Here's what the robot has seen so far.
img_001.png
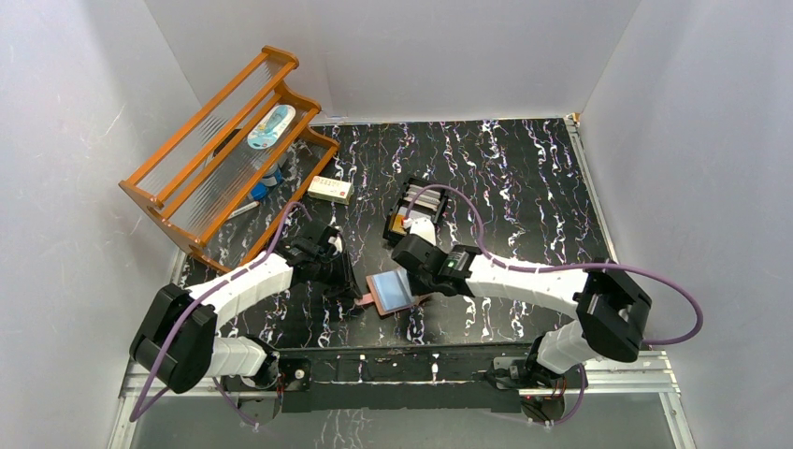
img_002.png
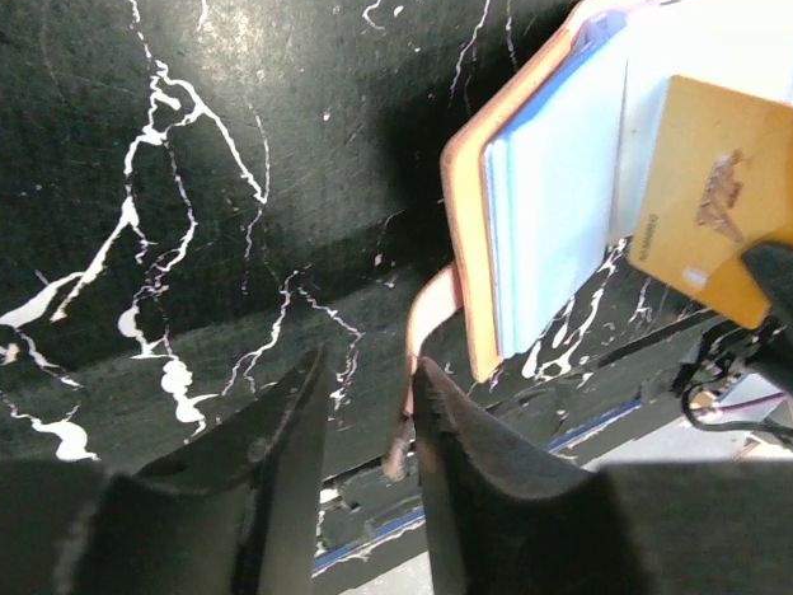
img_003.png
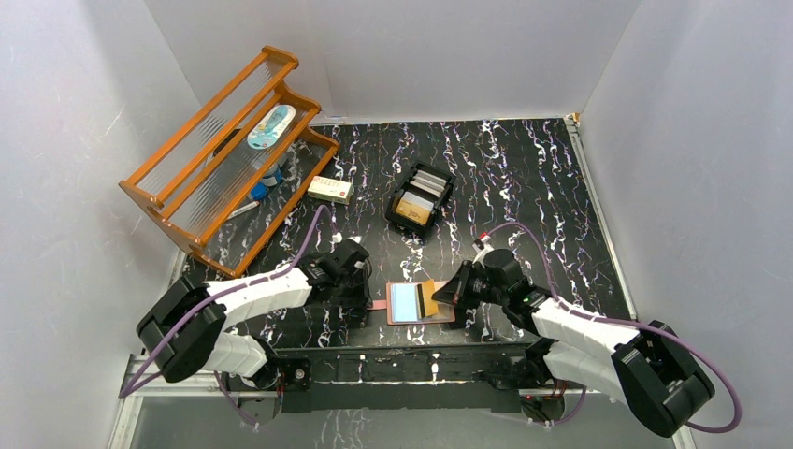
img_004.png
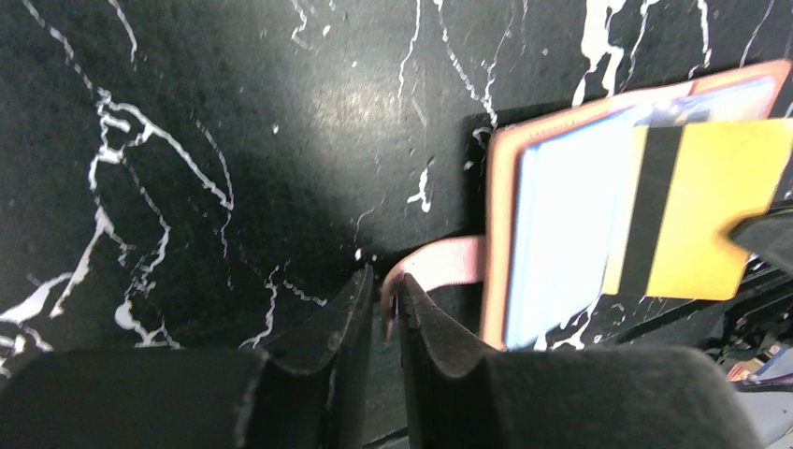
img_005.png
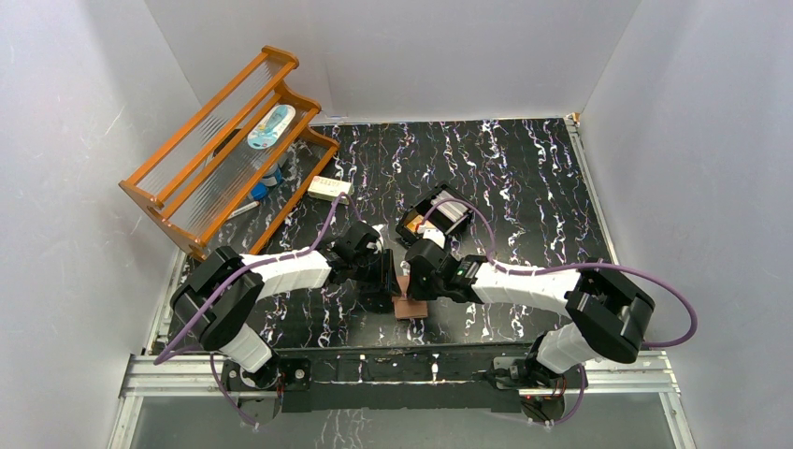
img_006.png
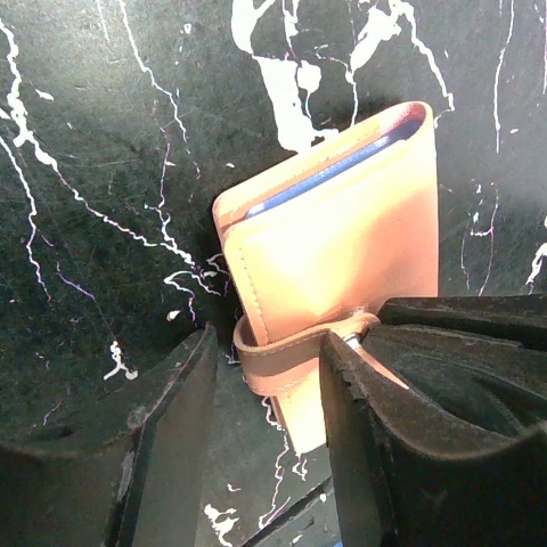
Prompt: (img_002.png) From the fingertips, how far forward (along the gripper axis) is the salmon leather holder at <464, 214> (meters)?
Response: 0.023

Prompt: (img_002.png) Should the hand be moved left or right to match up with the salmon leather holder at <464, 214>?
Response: right

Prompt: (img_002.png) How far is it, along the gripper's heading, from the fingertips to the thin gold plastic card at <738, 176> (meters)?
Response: 0.059

